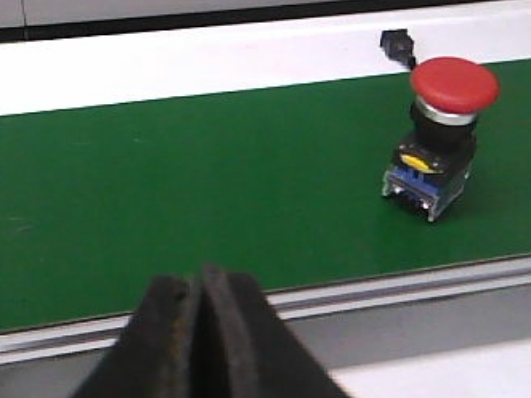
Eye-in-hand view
Q: To grasp the red button at (456, 85), what opening width is needed (centimeters)? Answer in a sentence.
A: A grasp on the red button at (456, 85) requires a jaw opening of about 3.7 cm.
Q: How far away does the red button at (456, 85) sit from the point where this was shot (centimeters)? Answer in a sentence.
A: The red button at (456, 85) is at a depth of 35.1 cm.
